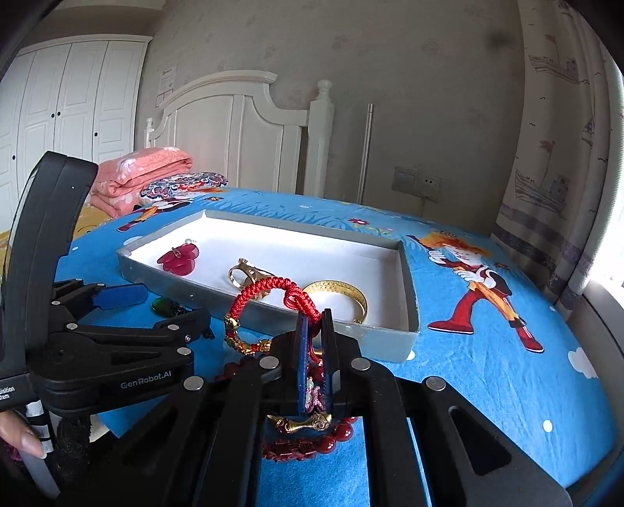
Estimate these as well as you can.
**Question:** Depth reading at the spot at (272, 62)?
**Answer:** About 0.841 metres.

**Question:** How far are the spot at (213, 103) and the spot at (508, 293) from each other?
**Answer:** About 1.403 metres.

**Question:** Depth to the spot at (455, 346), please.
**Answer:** About 0.173 metres.

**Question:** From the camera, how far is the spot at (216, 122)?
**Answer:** About 1.039 metres.

